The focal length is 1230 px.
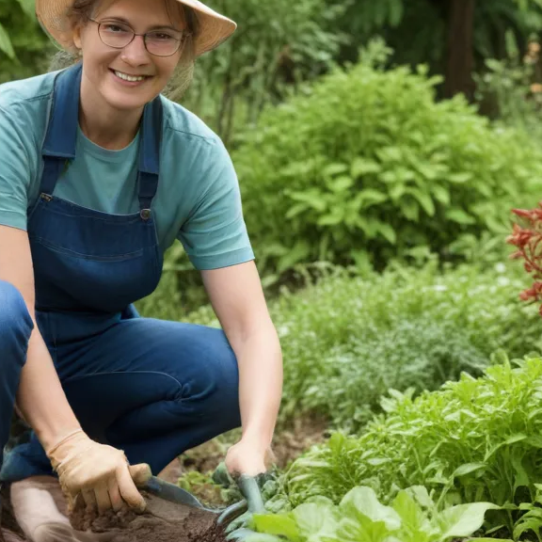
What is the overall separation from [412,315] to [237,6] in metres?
2.69

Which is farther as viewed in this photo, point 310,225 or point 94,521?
point 310,225

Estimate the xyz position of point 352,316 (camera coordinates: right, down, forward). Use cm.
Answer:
(29, 16, 433)

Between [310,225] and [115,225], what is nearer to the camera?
[115,225]

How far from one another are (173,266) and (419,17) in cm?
471

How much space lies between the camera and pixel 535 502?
2670mm

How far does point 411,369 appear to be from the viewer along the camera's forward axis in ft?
11.9

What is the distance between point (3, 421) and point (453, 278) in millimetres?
2261

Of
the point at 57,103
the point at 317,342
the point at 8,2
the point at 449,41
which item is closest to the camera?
the point at 57,103

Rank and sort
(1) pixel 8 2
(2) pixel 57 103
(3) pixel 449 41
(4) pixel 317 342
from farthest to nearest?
(3) pixel 449 41, (1) pixel 8 2, (4) pixel 317 342, (2) pixel 57 103

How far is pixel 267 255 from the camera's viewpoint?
560cm

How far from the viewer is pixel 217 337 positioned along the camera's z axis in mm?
2999

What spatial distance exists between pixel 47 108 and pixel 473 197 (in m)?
3.13

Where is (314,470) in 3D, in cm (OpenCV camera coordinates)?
(9, 43, 263)

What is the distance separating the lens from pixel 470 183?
18.2 ft

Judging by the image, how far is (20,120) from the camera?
8.81 feet

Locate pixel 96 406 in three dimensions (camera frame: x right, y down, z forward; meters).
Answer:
(-0.44, 0.34, 3.08)

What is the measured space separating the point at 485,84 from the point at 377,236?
465cm

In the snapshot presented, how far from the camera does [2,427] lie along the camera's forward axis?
2.65 m

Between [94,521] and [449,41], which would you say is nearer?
[94,521]

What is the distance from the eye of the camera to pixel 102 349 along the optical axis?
9.96 feet

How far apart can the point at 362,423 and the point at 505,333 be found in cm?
58

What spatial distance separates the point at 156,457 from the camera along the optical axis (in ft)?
10.3
